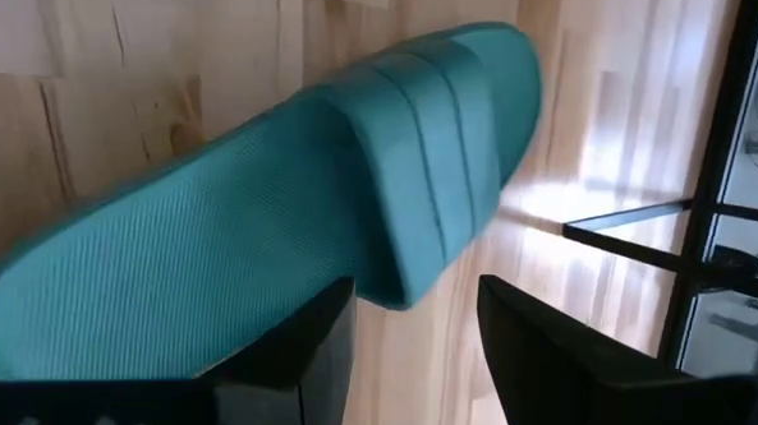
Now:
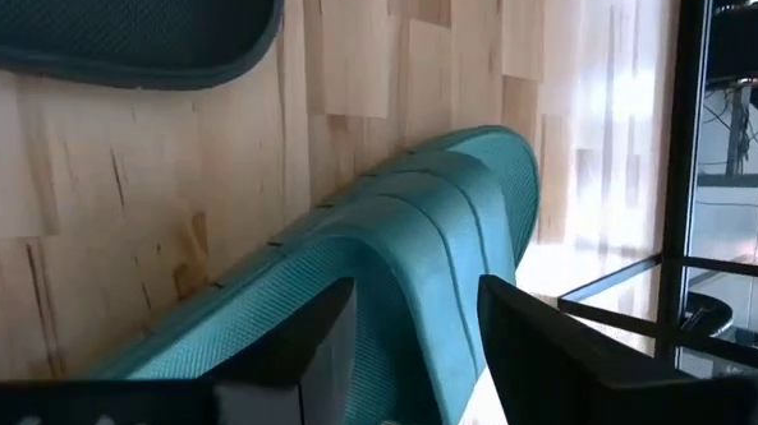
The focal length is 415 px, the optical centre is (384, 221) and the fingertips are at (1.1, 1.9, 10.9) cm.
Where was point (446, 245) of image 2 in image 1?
[417, 120]
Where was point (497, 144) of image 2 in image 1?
[499, 41]
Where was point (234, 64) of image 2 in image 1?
out of view
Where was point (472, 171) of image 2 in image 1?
[459, 58]
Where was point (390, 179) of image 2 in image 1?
[378, 59]
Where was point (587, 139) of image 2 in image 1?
[616, 60]
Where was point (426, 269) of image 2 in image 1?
[392, 137]
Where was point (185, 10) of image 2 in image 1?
out of view
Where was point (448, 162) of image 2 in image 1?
[437, 46]
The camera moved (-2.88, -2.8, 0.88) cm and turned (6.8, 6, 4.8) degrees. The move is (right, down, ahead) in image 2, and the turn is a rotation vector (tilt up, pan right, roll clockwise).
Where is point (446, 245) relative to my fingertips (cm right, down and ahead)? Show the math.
Match in image 1: (417, 120)
Lens distortion: small
With the camera's turn undone = (417, 120) rotated by (-6.8, -6, -4.8) degrees = (367, 171)
Parallax in x = 367 − 446 = -79 px
Pixels from centre = 367 − 384 = -17 px
Depth = (focal length × move right − pixels from centre × move ahead) ÷ parallax = (415 × (-2.88) − (-17) × 0.88) ÷ (-79) = (-1195.2 − (-14.96)) ÷ (-79) = -1180.24 ÷ (-79) = 14.9 cm
Right of the camera = (x − centre x) × depth ÷ focal length = (446 − 384) × 14.9 ÷ 415 = 2.2 cm
Down from the camera = (y − centre y) × depth ÷ focal length = (245 − 221) × 14.9 ÷ 415 = 0.9 cm
Offset = (right, down, depth) − fingertips = (2.2, 0.9, 14.9) − (1.1, 1.9, 10.9) = (1.1, -1.0, 4.0) cm
Between the fingers? no
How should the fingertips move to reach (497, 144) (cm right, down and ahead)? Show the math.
Match in image 1: (499, 41)
Lens distortion: small
With the camera's turn undone = (499, 41) rotated by (-6.8, -6, -4.8) degrees = (437, 93)
Parallax in x = 437 − 497 = -60 px
Pixels from centre = 437 − 384 = 53 px
Depth = (focal length × move right − pixels from centre × move ahead) ÷ parallax = (415 × (-2.88) − 53 × 0.88) ÷ (-60) = (-1195.2 − 46.64) ÷ (-60) = -1241.84 ÷ (-60) = 20.7 cm
Right of the camera = (x − centre x) × depth ÷ focal length = (497 − 384) × 20.7 ÷ 415 = 5.6 cm
Down from the camera = (y − centre y) × depth ÷ focal length = (144 − 221) × 20.7 ÷ 415 = -3.8 cm
Offset = (right, down, depth) − fingertips = (5.6, -3.8, 20.7) − (1.1, 1.9, 10.9) = (4.5, -5.7, 9.8) cm
Between the fingers? no
